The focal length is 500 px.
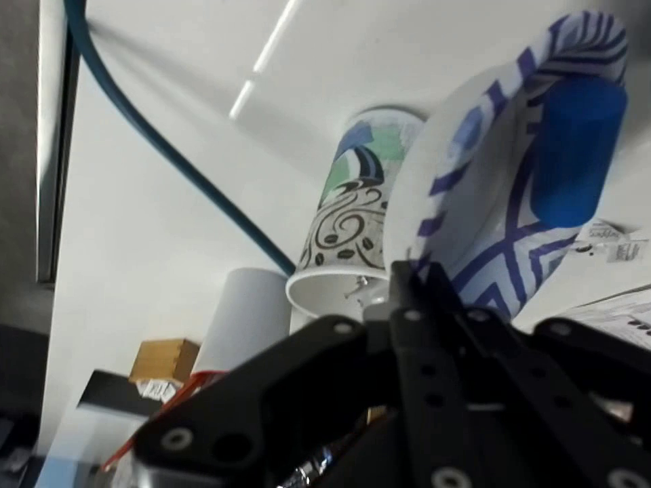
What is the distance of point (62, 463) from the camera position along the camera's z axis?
1.70m

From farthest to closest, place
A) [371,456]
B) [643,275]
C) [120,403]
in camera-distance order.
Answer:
1. [120,403]
2. [643,275]
3. [371,456]

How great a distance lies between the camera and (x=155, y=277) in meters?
0.57

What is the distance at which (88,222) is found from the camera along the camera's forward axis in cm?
47.9

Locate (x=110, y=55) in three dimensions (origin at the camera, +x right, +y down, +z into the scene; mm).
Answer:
(-128, -112, 296)

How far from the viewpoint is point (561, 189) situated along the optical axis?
212mm

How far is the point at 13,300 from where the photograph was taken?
2469 mm

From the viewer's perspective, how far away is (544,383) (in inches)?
3.69

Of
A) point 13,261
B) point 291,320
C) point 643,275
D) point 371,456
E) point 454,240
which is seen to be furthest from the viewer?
point 13,261

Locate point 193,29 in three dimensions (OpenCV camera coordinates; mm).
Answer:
(-72, -117, 273)

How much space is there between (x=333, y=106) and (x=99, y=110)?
0.540 ft

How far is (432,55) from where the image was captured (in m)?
0.27

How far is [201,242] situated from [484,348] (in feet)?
1.33

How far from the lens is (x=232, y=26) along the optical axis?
10.55 inches

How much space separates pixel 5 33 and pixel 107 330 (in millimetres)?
1069

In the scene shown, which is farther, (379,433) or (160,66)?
(160,66)

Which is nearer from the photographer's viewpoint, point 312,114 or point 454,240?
point 454,240

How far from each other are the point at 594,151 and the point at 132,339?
0.72 m

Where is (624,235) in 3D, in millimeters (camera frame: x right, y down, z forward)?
(222, -6, 370)

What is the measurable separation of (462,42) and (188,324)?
53.8cm

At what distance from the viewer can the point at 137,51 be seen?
0.29 metres

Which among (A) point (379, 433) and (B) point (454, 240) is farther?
(B) point (454, 240)

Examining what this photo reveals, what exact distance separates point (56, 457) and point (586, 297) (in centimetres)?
183.3
